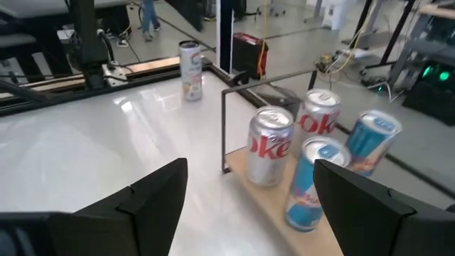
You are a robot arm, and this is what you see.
Is the blue can at (377,129) positioned to the left or right of the gripper in this frame? Use a full sentence.
To reach the blue can at (377,129), the hand has to go right.
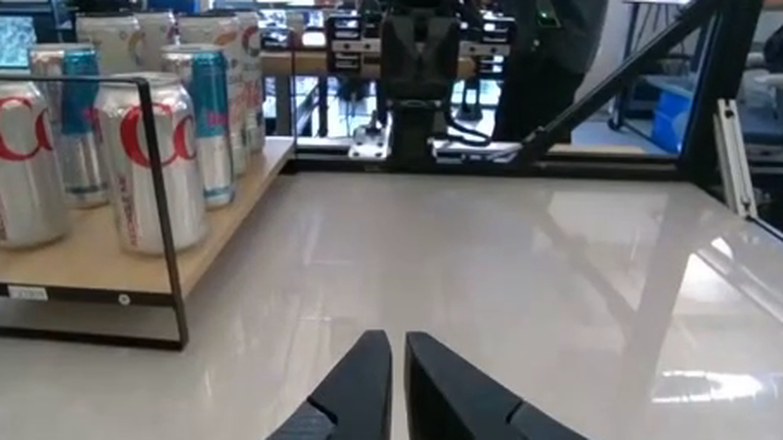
Is the round metal can at (194,62) positioned to the left or right of the gripper in this frame? Use a full sentence.
To reach the round metal can at (194,62), the hand has to go left.
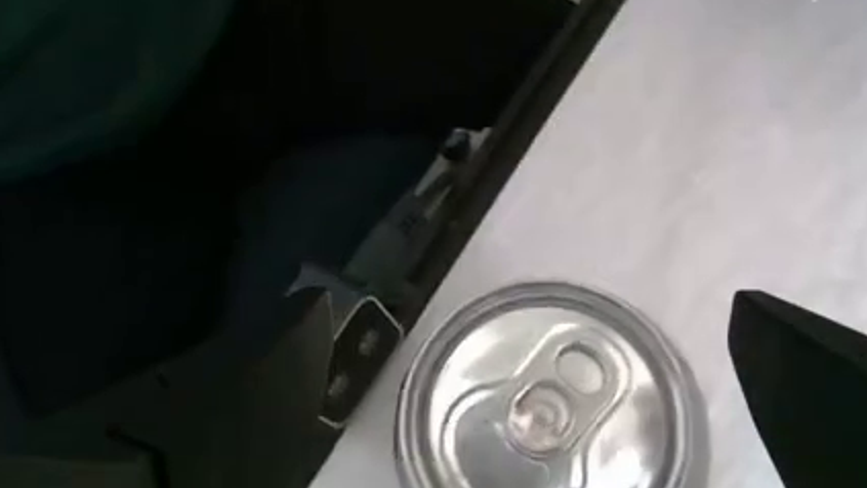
Is the round metal can at (554,454) positioned to the left or right of the gripper in this frame? Use a full sentence.
To reach the round metal can at (554,454), the hand has to go right.
